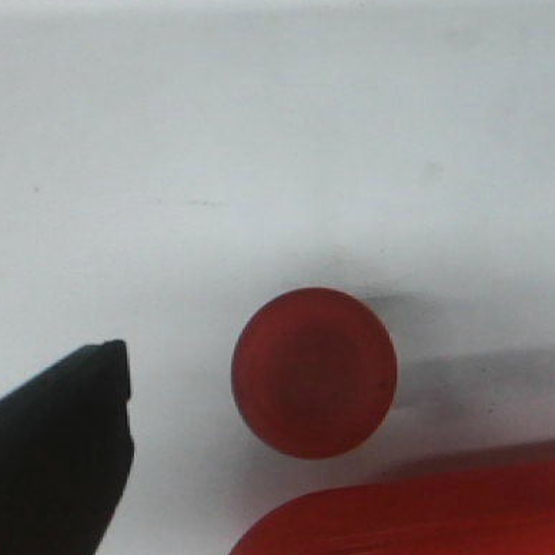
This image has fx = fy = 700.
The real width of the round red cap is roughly 3.9 cm.
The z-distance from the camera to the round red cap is 16.2 cm.
